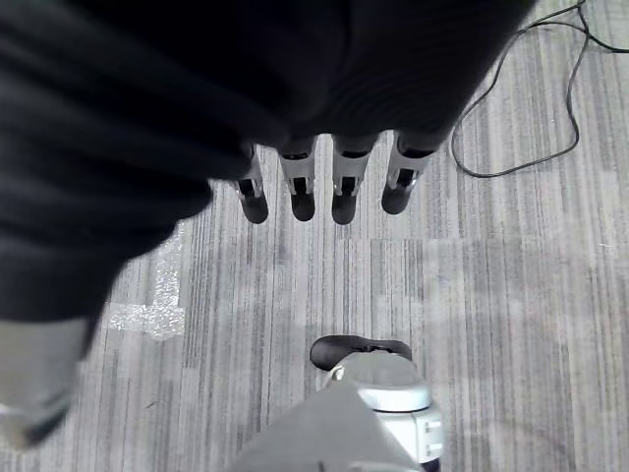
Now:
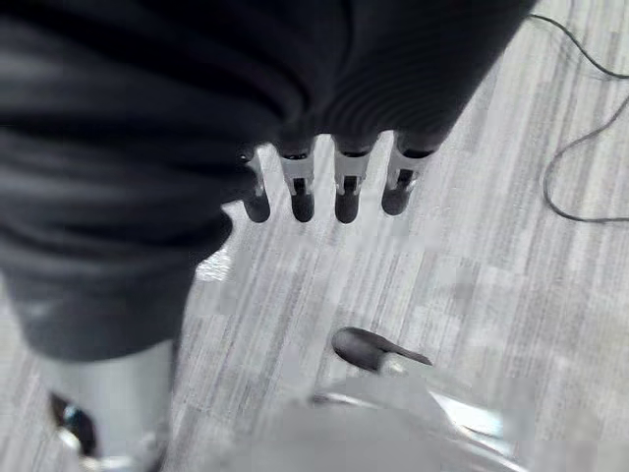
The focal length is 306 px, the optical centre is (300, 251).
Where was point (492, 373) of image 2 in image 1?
[462, 336]
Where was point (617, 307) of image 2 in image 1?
[547, 243]
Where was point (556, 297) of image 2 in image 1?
[494, 250]
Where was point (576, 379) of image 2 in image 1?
[533, 317]
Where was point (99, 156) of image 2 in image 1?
on the gripper
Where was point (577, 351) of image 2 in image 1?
[526, 292]
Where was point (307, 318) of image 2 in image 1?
[279, 342]
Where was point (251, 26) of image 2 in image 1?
on the gripper
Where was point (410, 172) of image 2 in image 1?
on the gripper
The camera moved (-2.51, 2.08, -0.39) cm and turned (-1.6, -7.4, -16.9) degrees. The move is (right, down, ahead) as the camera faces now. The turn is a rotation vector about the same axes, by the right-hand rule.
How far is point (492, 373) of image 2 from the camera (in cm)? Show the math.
In image 1: (462, 336)
Lens distortion: small
Corrected for the turn = (462, 336) rotated by (1.6, 7.4, 16.9) degrees = (480, 385)
Shift in x = 480 - 492 = -12 px
Pixels from centre = 480 - 300 = 180 px
Depth = (focal length × move right - pixels from centre × move ahead) / shift = (306 × (-2.51) - 180 × (-0.39)) / (-12) = (-768.06 - (-70.2)) / (-12) = -697.86 / (-12) = 58.2 cm
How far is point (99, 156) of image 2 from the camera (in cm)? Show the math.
In image 1: it moves with the camera, so can't triangulate
Estimated depth ≈ 7.5 cm
